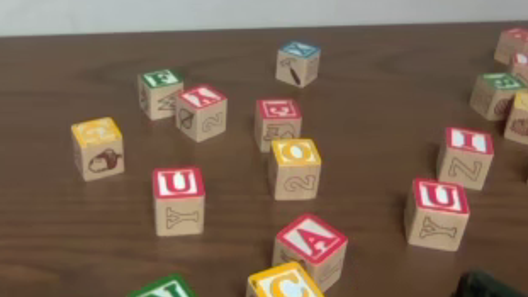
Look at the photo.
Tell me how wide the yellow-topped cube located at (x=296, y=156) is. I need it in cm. About 3.2 cm.
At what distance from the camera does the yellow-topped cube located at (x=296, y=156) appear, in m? The depth is 0.365 m.
